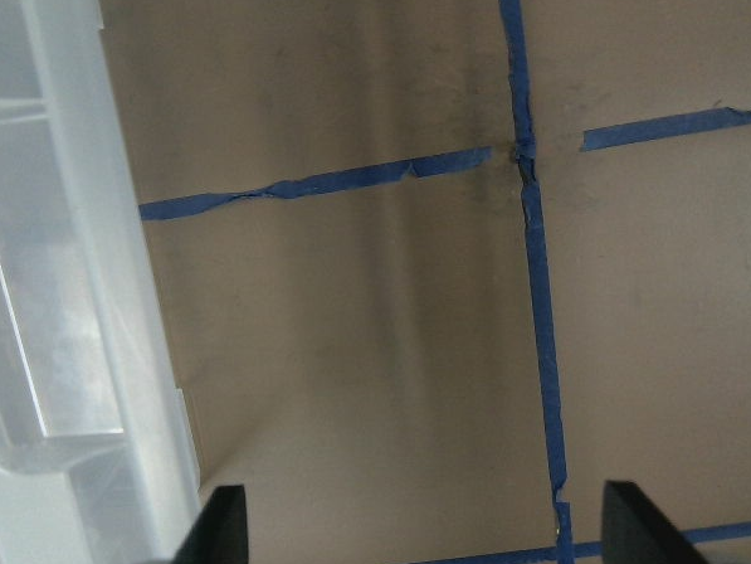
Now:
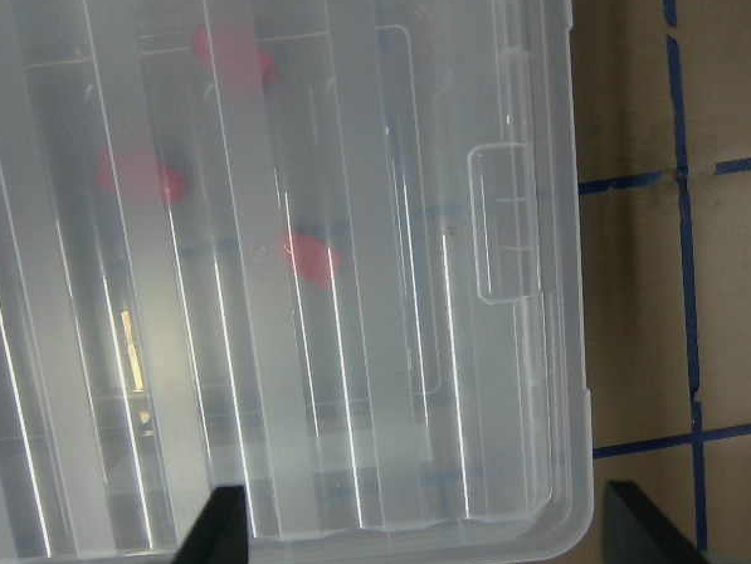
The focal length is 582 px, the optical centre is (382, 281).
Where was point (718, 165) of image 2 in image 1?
[588, 135]
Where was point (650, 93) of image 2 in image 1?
[464, 13]
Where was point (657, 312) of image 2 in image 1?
[493, 372]
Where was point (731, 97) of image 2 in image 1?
[608, 15]
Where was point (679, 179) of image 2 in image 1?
[521, 160]
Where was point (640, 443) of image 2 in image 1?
[478, 559]
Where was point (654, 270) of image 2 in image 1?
[486, 306]
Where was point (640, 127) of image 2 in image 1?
[450, 73]
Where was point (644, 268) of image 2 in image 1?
[469, 304]
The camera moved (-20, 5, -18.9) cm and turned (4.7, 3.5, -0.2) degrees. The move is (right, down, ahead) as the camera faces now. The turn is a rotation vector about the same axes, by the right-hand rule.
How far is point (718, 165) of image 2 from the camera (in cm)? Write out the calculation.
Same point in image 1: (588, 135)
Lens distortion: small
With the camera's turn undone = (588, 135) rotated by (-4.7, -3.5, 0.2) degrees = (546, 188)
Shift in x = 546 - 718 = -172 px
Pixels from centre = 546 - 382 = 164 px
Depth = (focal length × move right - pixels from centre × move ahead) / shift = (582 × (-20) - 164 × (-18.9)) / (-172) = (-11640 - (-3099.6)) / (-172) = -8540.4 / (-172) = 49.7 cm
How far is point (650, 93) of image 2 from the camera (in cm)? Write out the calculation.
Same point in image 1: (464, 13)
Lens distortion: small
With the camera's turn undone = (464, 13) rotated by (-4.7, -3.5, 0.2) degrees = (427, 71)
Shift in x = 427 - 650 = -223 px
Pixels from centre = 427 - 382 = 45 px
Depth = (focal length × move right - pixels from centre × move ahead) / shift = (582 × (-20) - 45 × (-18.9)) / (-223) = (-11640 - (-850.5)) / (-223) = -10789.5 / (-223) = 48.4 cm
